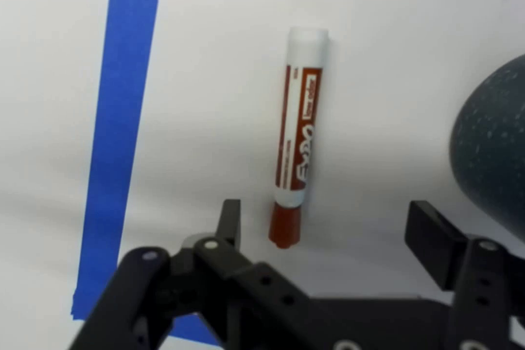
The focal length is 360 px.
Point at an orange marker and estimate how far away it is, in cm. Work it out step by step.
Location: (297, 131)
Edges: (287, 248), (309, 29)
Size in the image = √((309 - 287)² + (248 - 29)²) = 220 px
True size ≈ 11.7 cm
Distance = focal length × true size / size in the image = 360 × 11.7 / 220 = 19.1 cm
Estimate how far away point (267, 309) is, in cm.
8.3
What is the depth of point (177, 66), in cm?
18.3
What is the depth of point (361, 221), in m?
0.21
